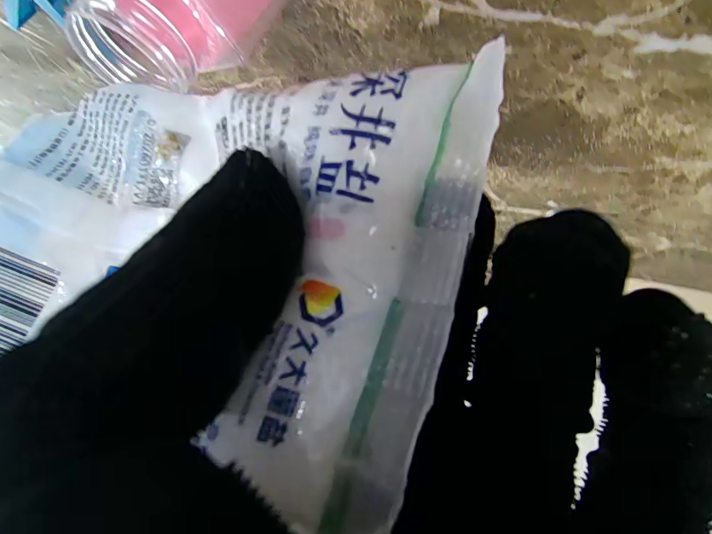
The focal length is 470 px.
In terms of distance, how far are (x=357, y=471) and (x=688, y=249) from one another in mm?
376

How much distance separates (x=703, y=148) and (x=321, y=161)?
28.0 cm

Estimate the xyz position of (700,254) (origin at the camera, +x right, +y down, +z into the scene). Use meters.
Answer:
(0.260, -0.009, 0.351)

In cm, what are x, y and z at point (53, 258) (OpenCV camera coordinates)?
(-8.3, -0.2, 12.7)

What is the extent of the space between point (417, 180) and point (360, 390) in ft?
0.126

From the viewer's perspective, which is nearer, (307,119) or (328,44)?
(307,119)

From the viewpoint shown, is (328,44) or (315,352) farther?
(328,44)

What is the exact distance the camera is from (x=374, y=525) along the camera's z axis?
7.6 centimetres

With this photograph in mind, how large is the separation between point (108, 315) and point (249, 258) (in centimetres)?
2.2

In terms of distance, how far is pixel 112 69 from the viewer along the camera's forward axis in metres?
0.202

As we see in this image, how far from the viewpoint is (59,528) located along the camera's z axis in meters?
0.048

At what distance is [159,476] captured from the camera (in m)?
0.053

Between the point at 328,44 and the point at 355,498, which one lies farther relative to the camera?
the point at 328,44

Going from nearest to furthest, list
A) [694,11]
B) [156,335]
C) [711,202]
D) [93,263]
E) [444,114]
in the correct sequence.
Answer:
[156,335] < [444,114] < [93,263] < [694,11] < [711,202]

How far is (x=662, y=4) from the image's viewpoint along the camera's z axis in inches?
8.42

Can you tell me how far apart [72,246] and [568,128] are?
283 mm

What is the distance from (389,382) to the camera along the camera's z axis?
0.261ft

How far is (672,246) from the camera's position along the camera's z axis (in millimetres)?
356

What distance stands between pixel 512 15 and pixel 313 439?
0.249m

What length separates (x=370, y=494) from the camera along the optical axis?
0.252 ft

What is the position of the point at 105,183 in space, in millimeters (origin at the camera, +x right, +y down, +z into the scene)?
(-70, -23, 131)

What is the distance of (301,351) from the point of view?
0.081 m

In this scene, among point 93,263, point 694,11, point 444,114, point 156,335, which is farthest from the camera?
point 694,11
